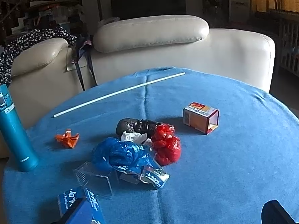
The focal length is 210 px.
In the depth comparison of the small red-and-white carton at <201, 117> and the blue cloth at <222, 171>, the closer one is the blue cloth.
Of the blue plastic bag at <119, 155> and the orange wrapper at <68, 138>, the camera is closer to the blue plastic bag.
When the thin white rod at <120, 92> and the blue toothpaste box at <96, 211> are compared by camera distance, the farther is the thin white rod.
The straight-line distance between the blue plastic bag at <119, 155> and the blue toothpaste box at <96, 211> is 0.116 m.
